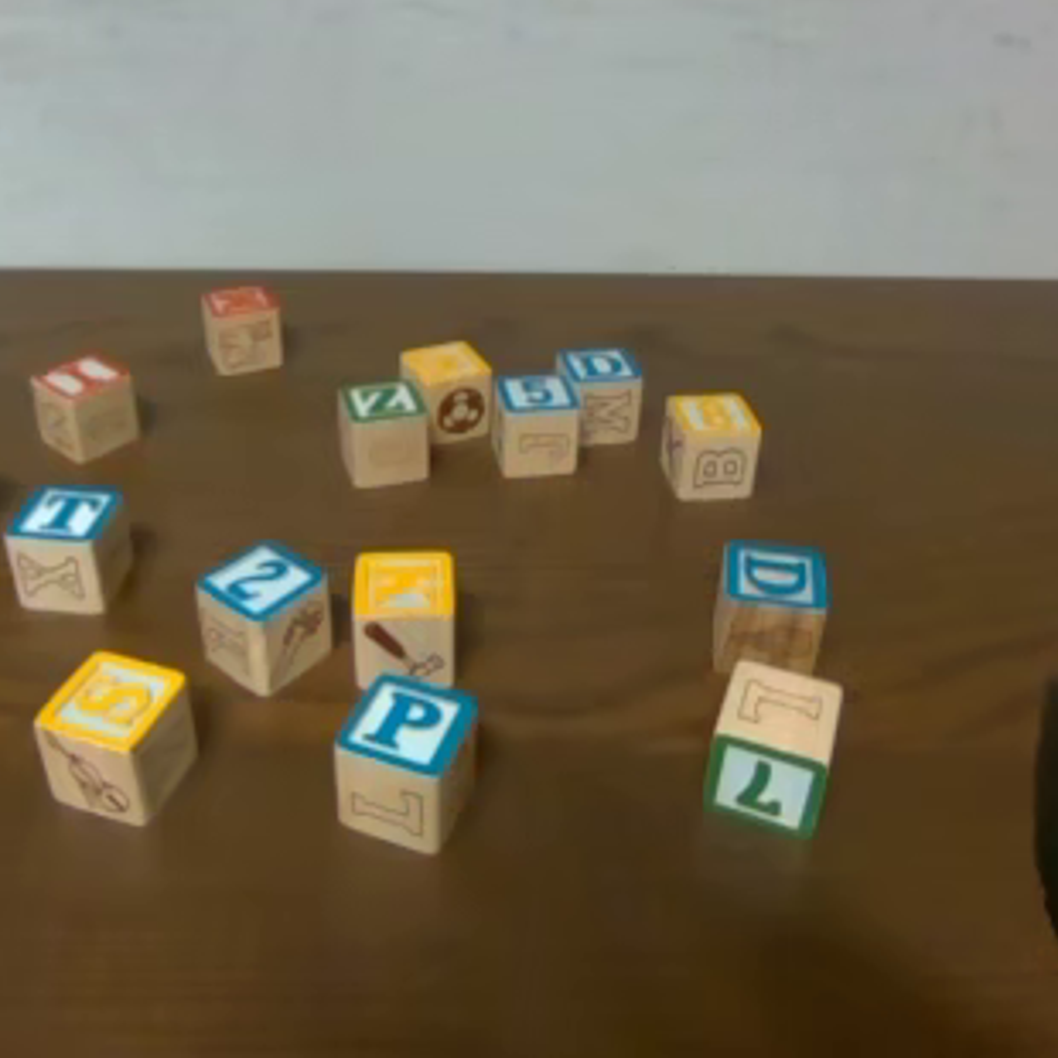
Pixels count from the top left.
When pixel columns are numbered from the left, which object has the smaller column index, the patterned cube at (261, 595) or the yellow-faced cube at (708, 441)? the patterned cube
In a copy of this image mirrored top-to-bottom, is the patterned cube at (261, 595) to the right or left of the yellow-faced cube at (708, 441)? left
